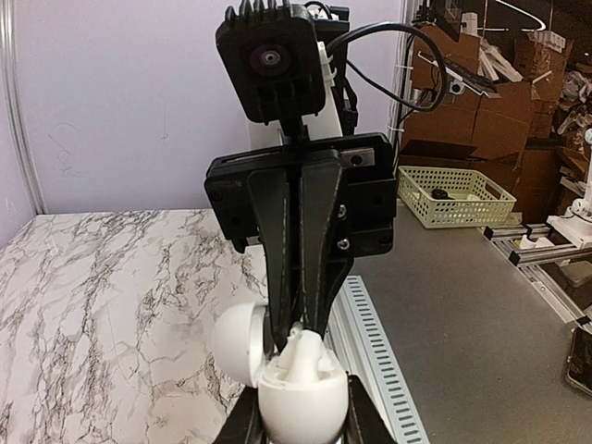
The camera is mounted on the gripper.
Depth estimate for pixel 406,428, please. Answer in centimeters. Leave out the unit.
30.2

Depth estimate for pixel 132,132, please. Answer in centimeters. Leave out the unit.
67.3

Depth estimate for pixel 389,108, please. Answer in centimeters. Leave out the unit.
72.5

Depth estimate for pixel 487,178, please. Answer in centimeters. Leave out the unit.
82.0

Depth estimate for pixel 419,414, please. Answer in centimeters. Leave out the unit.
31.8

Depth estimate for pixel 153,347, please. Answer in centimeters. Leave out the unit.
38.8

